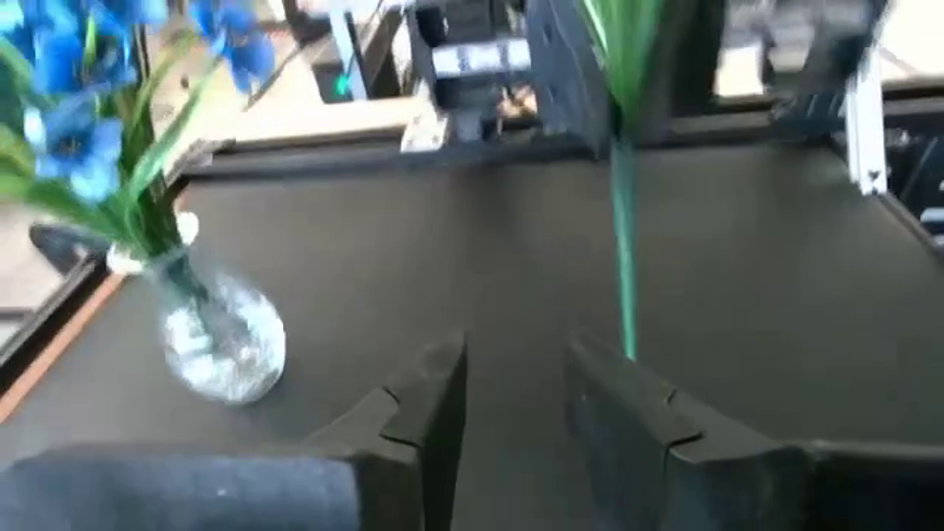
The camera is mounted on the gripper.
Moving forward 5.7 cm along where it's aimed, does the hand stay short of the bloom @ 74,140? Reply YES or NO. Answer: YES
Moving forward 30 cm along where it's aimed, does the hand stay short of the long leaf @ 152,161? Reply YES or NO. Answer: NO
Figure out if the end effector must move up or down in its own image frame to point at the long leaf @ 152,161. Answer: In my own camera frame, to point at the long leaf @ 152,161 I have to go up.
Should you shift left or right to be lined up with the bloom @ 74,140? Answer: The lateral correction needed for the bloom @ 74,140 is to the left.
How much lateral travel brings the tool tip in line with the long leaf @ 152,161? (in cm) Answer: Relative to the jaws, the side-to-side position of the long leaf @ 152,161 is 17.4 cm to the left.
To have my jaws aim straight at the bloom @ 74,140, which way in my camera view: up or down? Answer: In the wrist camera image, pointing straight at the bloom @ 74,140 requires the gripper to move up.
